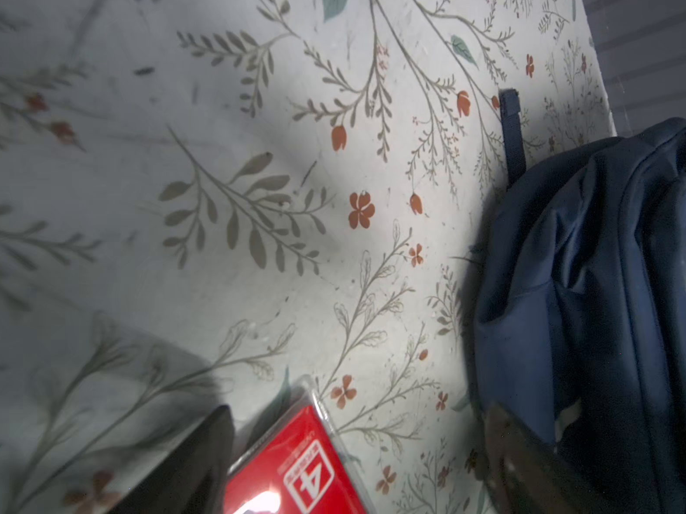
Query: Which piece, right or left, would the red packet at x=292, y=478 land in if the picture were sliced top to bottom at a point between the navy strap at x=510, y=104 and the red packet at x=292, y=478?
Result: Left.
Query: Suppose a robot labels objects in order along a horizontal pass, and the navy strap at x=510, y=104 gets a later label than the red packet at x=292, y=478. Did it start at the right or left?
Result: Left.
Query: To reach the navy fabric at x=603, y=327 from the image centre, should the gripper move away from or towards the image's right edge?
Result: Towards.
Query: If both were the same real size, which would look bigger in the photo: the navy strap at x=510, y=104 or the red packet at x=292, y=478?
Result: The red packet.
